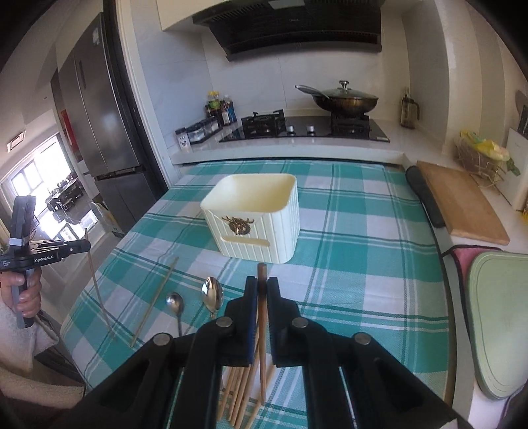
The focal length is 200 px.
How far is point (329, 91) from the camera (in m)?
0.699
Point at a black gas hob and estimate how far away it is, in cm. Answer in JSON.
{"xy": [257, 125], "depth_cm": 90.7}
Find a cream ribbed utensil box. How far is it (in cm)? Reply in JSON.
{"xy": [253, 225], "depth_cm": 32.6}
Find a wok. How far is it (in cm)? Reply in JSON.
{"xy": [349, 102], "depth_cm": 64.3}
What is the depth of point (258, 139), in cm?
79.3
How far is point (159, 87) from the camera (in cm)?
71.5
